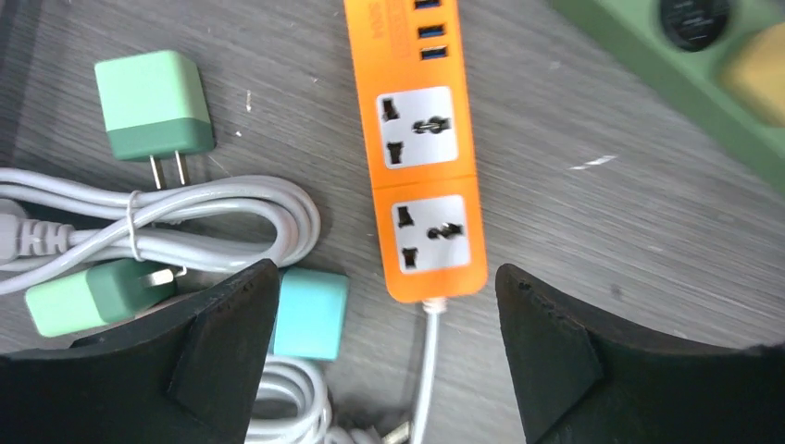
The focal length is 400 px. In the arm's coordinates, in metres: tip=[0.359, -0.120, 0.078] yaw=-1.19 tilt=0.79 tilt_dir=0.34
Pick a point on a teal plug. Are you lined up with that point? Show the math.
Teal plug: at (315, 290)
Where the gripper would land, going straight down: (383, 256)
Error right in the picture ~ -0.033 m
Error up in the picture ~ -0.017 m
Picture right, in the arm's axes = (cos(yaw), sin(yaw)) = (cos(-1.19), sin(-1.19)) = (0.372, -0.928)
Picture up, in the arm's axes = (-sin(yaw), cos(yaw)) = (0.928, 0.372)
Move = error right * picture right + error up * picture up = -0.033 * (0.372, -0.928) + (-0.017) * (0.928, 0.372) = (-0.028, 0.024) m
Goal = tip + move = (0.359, -0.120) + (-0.028, 0.024) = (0.331, -0.096) m
Length of the move = sqrt((-0.028)**2 + 0.024**2) = 0.037 m
Lined up (within 0.02 m)? 0.037 >= 0.02, so no
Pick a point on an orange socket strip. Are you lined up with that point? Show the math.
Orange socket strip: at (404, 31)
Where the gripper would land, going straight down: (383, 256)
Error right in the picture ~ 0.010 m
Error up in the picture ~ 0.100 m
Picture right, in the arm's axes = (cos(yaw), sin(yaw)) = (cos(-1.19), sin(-1.19)) = (0.372, -0.928)
Picture up, in the arm's axes = (-sin(yaw), cos(yaw)) = (0.928, 0.372)
Move = error right * picture right + error up * picture up = 0.010 * (0.372, -0.928) + 0.100 * (0.928, 0.372) = (0.097, 0.028) m
Goal = tip + move = (0.359, -0.120) + (0.097, 0.028) = (0.456, -0.092) m
Length of the move = sqrt(0.097**2 + 0.028**2) = 0.101 m
Lined up (within 0.02 m)? 0.101 >= 0.02, so no
